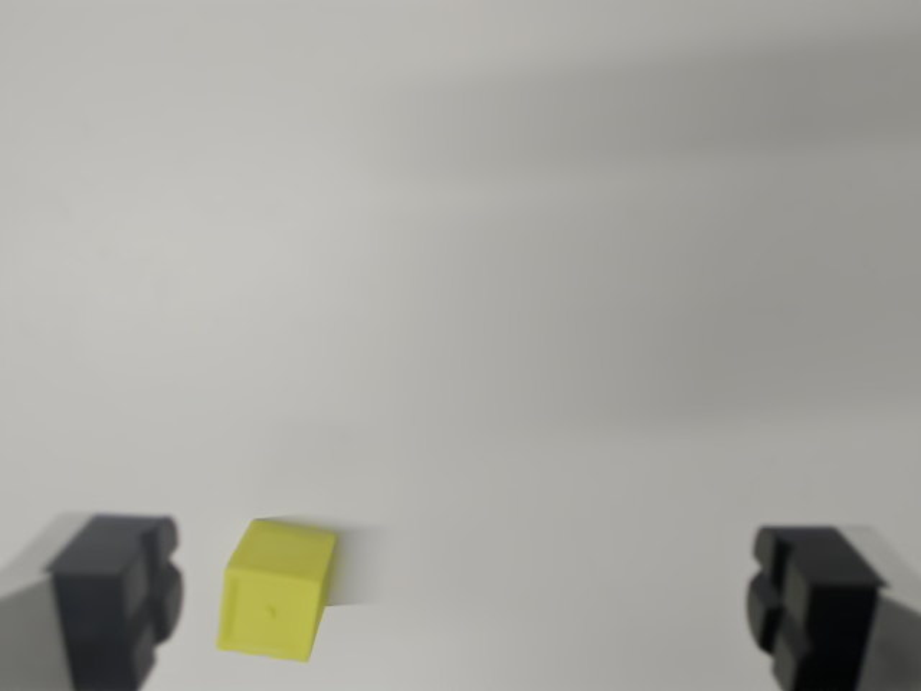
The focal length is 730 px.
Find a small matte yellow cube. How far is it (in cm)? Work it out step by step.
Position in the image: (277, 593)
Endpoints: (264, 656), (287, 521)
Apparent size = √((287 - 264)² + (656 - 521)²) = 137 px
Actual size ≈ 7.8 cm
Depth = focal length × actual size / apparent size = 730 × 7.8 / 137 = 41.6 cm
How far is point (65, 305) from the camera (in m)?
0.425
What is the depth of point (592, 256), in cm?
42.0
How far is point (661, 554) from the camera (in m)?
0.465
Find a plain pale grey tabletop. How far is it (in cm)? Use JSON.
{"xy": [475, 259], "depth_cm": 42.0}
